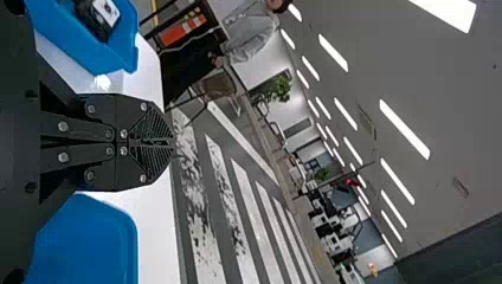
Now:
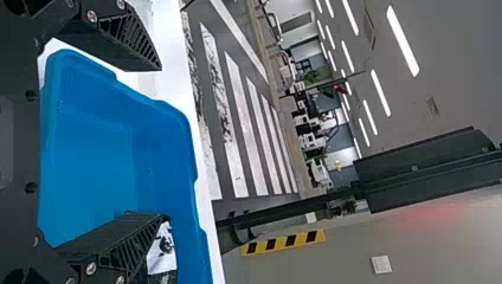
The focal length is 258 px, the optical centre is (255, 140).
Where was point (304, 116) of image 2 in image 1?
[322, 216]
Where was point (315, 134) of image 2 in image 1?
[338, 234]
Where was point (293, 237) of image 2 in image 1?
out of view
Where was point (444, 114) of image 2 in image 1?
[476, 193]
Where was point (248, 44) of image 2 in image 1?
[254, 151]
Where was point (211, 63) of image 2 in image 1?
[217, 170]
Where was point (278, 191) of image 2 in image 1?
out of view
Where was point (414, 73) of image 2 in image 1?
[426, 156]
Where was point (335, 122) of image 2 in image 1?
[357, 218]
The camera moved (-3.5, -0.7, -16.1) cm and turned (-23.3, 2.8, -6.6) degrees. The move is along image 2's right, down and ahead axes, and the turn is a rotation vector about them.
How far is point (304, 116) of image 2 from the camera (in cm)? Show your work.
Match in image 1: (322, 216)
Lens distortion: small
Corrected for the turn = (322, 216) rotated by (23.3, -2.8, 6.6) degrees = (303, 115)
Disparity in x = 303 − 304 = -1 px, too small to triangulate
Estimated depth ≈ 980.9 cm
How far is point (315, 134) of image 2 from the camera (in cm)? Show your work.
Match in image 1: (338, 234)
Lens distortion: small
Corrected for the turn = (338, 234) rotated by (23.3, -2.8, 6.6) degrees = (315, 132)
Disparity in y = 132 − 134 = -2 px, too small to triangulate
Estimated depth ≈ 1019.9 cm
